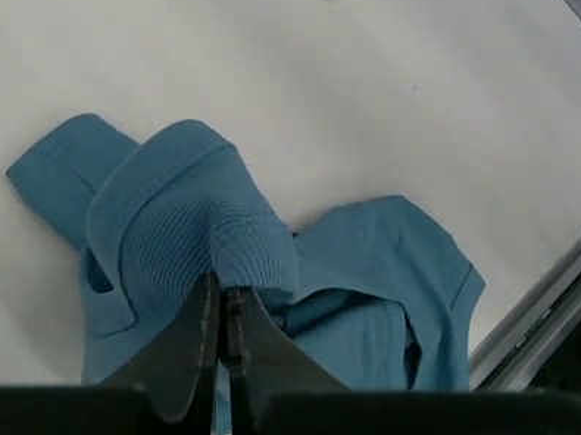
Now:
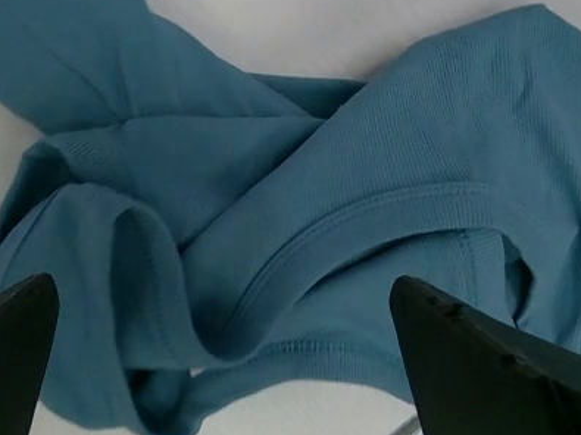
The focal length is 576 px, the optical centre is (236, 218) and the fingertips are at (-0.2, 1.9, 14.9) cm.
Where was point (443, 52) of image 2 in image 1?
[350, 213]
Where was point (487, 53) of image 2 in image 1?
[375, 218]
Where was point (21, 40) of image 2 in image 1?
[72, 183]
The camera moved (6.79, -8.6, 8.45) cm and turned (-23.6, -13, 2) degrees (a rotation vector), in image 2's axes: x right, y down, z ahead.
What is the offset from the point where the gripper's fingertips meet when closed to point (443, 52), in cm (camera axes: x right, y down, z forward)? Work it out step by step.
Same point in image 1: (350, 213)
Lens distortion: small
Corrected for the turn = (350, 213) rotated by (23.6, 13, -2) degrees = (512, -59)
Disparity in y = -59 - 52 = -111 px
Pixels from centre = -59 - 218 = -277 px
Depth = (focal length * move down - pixels from centre * move ahead) / disparity = (576 * (-8.6) - (-277) * 8.45) / (-111) = (-4953.6 - (-2340.65)) / (-111) = -2612.95 / (-111) = 23.5 cm
Right of the camera = (x - centre x) * depth / focal length = (443 - 236) * 23.5 / 576 = 8.4 cm
Down from the camera = (y - centre y) * depth / focal length = (52 - 218) * 23.5 / 576 = -6.8 cm
From the fingertips = (right, down, depth) - fingertips = (8.4, -6.8, 23.5) - (-0.2, 1.9, 14.9) = (8.6, -8.7, 8.6) cm
Would the fingertips close on that exact spot? no
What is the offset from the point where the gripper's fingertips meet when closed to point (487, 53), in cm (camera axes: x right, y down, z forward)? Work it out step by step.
Same point in image 1: (375, 218)
Lens distortion: small
Corrected for the turn = (375, 218) rotated by (23.6, 13, -2) degrees = (543, -56)
Disparity in y = -56 - 53 = -109 px
Pixels from centre = -56 - 218 = -274 px
Depth = (focal length * move down - pixels from centre * move ahead) / disparity = (576 * (-8.6) - (-274) * 8.45) / (-109) = (-4953.6 - (-2315.3)) / (-109) = -2638.3 / (-109) = 24.2 cm
Right of the camera = (x - centre x) * depth / focal length = (487 - 236) * 24.2 / 576 = 10.5 cm
Down from the camera = (y - centre y) * depth / focal length = (53 - 218) * 24.2 / 576 = -6.9 cm
From the fingertips = (right, down, depth) - fingertips = (10.5, -6.9, 24.2) - (-0.2, 1.9, 14.9) = (10.7, -8.8, 9.3) cm
Would the fingertips close on that exact spot? no
